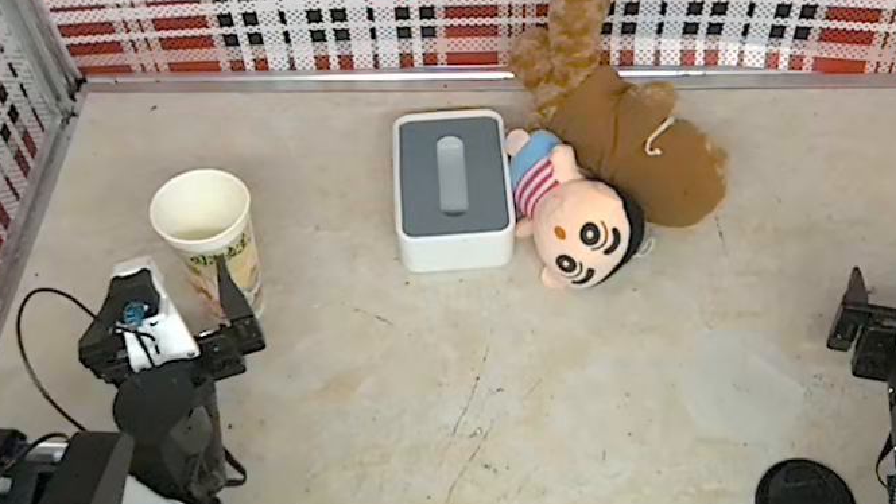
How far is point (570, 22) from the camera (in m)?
1.077
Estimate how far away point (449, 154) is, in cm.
112.9
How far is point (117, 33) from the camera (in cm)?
123.1
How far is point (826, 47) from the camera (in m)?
1.262
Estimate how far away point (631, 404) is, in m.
0.964
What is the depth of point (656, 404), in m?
0.967
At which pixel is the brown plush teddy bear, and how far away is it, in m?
(619, 127), 1.035 m
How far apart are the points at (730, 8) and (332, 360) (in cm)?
64.9
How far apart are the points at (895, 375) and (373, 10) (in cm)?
73.6
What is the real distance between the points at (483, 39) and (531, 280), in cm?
36.9
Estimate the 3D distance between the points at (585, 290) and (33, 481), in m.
0.592
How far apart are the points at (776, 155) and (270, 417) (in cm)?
64.5
